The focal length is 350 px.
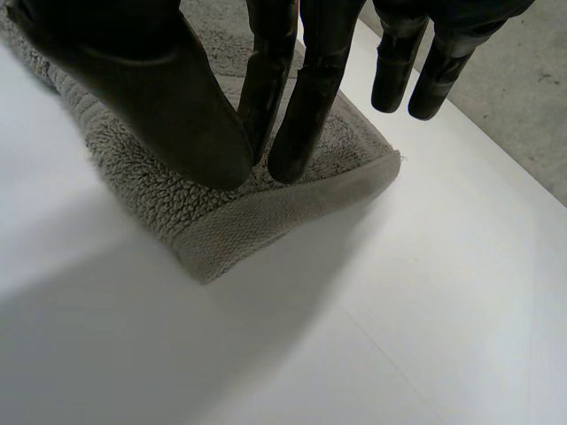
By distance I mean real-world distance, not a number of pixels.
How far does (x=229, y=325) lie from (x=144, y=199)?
8.1cm

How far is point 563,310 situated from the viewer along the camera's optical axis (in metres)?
0.345

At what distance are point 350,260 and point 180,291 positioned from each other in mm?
122

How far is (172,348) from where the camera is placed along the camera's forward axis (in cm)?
16.9

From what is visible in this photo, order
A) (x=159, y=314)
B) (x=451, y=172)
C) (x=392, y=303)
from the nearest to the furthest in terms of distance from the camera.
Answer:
(x=159, y=314), (x=392, y=303), (x=451, y=172)

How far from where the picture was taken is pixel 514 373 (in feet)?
0.885

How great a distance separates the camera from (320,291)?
225 mm

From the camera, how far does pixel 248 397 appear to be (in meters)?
0.174

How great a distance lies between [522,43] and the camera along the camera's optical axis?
19.95 inches

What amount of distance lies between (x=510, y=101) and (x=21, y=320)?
64.5 cm

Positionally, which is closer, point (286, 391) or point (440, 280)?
point (286, 391)

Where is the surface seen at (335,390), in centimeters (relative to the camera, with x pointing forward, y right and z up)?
(19.7, 3.1, -10.2)

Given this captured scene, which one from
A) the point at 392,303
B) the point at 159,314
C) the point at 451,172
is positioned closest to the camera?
the point at 159,314

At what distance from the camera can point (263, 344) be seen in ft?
0.626

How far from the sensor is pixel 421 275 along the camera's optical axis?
0.903ft

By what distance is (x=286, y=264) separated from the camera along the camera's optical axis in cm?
22.3

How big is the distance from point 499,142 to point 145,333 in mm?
601

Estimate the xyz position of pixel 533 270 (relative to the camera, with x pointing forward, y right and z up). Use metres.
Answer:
(0.360, 0.264, -0.063)

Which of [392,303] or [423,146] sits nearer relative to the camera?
[392,303]

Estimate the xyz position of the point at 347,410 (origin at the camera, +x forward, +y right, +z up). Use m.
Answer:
(0.194, 0.038, -0.113)

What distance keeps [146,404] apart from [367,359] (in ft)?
0.426

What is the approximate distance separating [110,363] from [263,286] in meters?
0.088

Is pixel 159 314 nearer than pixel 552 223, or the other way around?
pixel 159 314
